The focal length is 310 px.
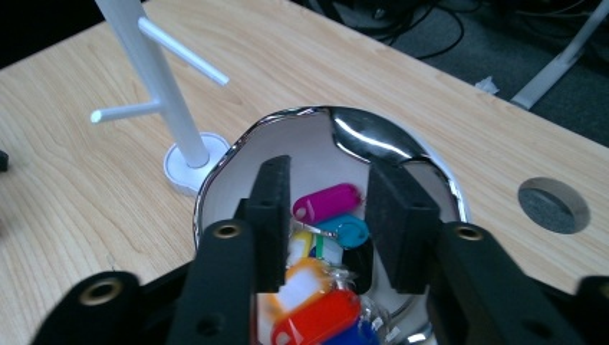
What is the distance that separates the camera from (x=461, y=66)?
132.4cm

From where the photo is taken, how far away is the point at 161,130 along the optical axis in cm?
30.9

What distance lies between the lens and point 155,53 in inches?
7.16

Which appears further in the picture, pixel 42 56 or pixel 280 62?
pixel 42 56

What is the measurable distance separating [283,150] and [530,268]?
189mm

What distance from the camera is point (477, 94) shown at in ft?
1.024

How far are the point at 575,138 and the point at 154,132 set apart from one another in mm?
389

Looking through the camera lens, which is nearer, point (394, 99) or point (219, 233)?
point (219, 233)

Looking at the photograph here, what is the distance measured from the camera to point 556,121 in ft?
3.701

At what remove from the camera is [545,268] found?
0.701 ft

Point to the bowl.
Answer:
(431, 163)

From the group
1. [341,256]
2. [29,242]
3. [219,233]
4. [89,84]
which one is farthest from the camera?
[89,84]

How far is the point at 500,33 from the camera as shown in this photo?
1.429 m

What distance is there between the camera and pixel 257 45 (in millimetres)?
380

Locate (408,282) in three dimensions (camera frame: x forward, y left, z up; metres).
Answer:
(0.079, -0.027, -0.028)

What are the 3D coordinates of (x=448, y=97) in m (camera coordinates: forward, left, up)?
(0.312, -0.146, 0.075)

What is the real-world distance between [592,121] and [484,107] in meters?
1.203

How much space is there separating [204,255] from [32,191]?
0.311 m
